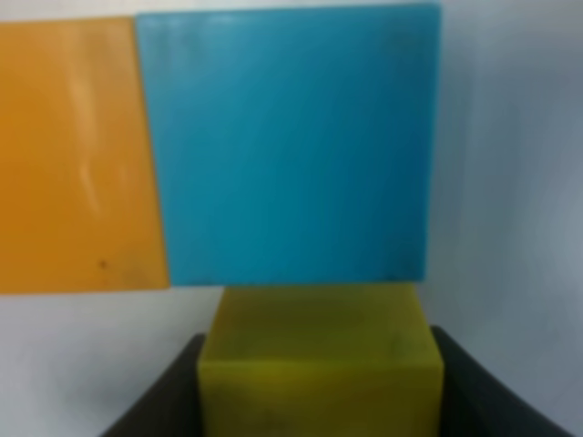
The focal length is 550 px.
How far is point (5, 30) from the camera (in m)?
0.077
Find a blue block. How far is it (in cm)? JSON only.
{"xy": [291, 145], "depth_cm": 8.1}
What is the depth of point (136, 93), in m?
0.079
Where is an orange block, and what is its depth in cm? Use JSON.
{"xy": [78, 154], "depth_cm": 8.3}
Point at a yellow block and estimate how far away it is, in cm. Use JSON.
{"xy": [319, 363], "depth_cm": 9.7}
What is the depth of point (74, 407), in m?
0.088
